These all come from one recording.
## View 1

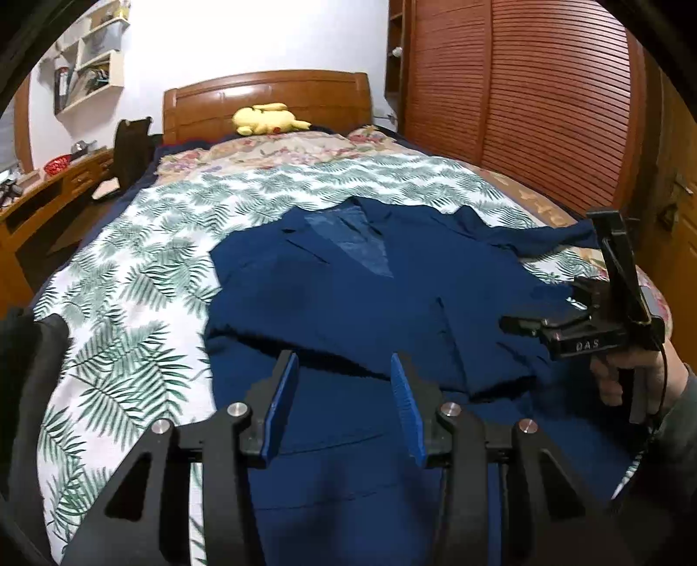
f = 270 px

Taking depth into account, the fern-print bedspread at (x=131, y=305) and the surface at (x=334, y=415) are 32.2 centimeters apart.
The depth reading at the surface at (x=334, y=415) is 19.6 centimeters.
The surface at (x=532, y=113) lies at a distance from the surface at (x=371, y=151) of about 74.5 centimeters.
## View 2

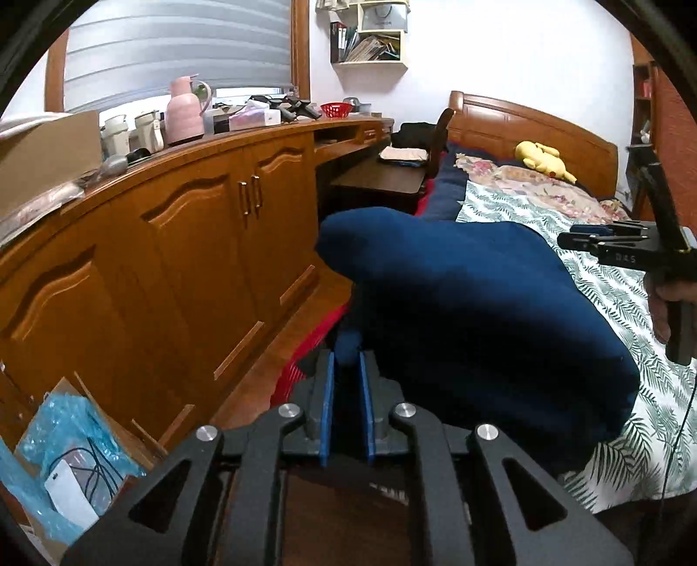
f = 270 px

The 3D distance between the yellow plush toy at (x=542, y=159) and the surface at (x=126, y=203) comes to 198.1 centimeters.
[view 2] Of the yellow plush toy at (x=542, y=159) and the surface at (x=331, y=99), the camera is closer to the yellow plush toy at (x=542, y=159).
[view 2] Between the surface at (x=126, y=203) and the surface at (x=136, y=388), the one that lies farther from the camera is the surface at (x=136, y=388).
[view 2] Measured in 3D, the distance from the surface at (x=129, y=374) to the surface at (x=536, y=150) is 215.6 centimeters.
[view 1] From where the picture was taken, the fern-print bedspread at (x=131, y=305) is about 29.1 centimeters away.
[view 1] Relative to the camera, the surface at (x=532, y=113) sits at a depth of 65.4 centimeters.
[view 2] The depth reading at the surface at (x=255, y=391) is 79.4 centimeters.
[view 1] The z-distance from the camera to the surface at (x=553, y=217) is 55.4 centimeters.
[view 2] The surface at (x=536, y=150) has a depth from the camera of 122.2 centimeters.
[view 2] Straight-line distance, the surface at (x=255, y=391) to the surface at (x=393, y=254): 82.8 centimeters.
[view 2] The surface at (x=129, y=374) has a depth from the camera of 41.6 centimeters.
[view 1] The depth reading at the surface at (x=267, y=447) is 6.2 centimeters.
